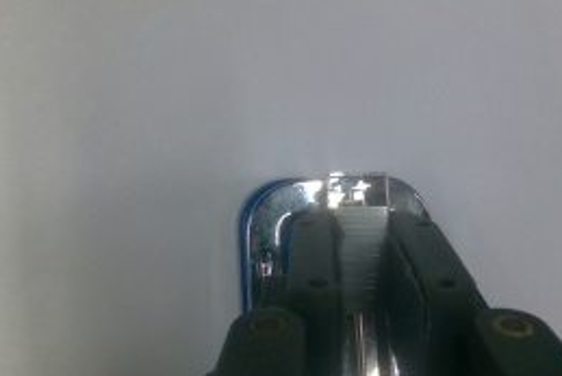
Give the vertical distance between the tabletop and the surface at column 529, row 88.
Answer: 0.0 cm
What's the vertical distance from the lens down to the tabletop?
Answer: 14.6 cm
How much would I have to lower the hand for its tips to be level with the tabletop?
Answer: 3.5 cm
